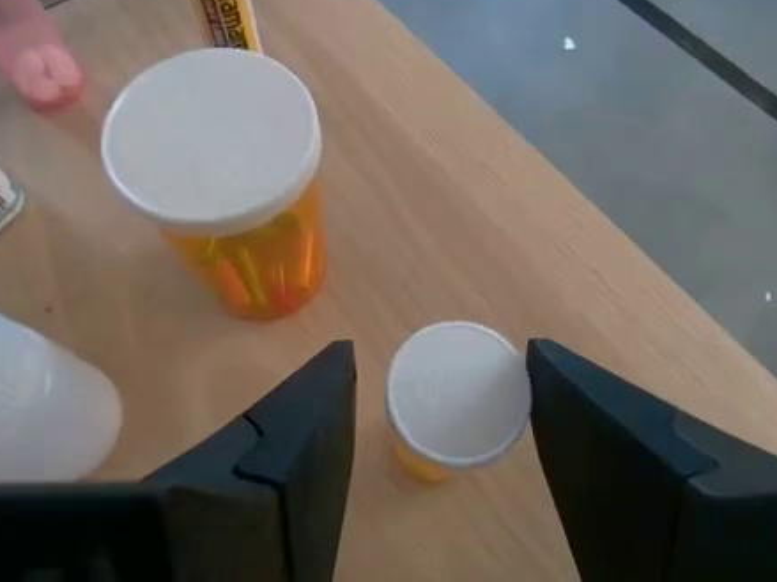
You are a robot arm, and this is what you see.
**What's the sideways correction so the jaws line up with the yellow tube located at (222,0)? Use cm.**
6.1 centimetres to the left

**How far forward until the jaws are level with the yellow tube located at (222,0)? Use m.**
0.088 metres

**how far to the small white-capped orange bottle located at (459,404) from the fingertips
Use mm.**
11 millimetres

